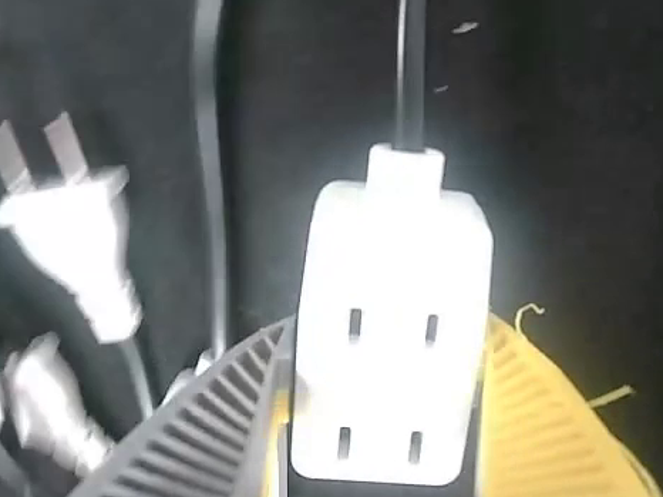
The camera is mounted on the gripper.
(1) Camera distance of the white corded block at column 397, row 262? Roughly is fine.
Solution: That's 4 inches.
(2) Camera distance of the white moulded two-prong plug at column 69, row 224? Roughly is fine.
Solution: That's 5 inches.
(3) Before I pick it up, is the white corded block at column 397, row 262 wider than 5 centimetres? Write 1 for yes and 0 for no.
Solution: 0
